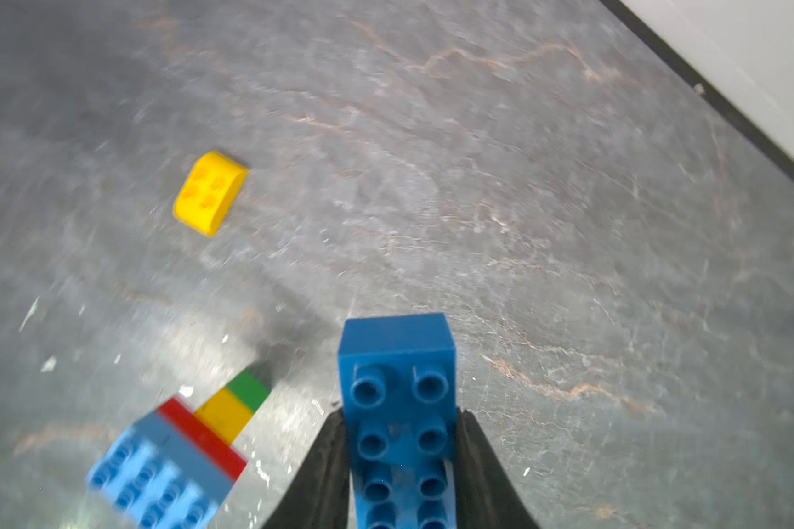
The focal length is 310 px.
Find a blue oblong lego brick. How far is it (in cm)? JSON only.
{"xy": [199, 470], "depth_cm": 17.4}
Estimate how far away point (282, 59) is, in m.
0.283
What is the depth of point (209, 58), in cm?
27.8
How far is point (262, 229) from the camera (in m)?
0.281
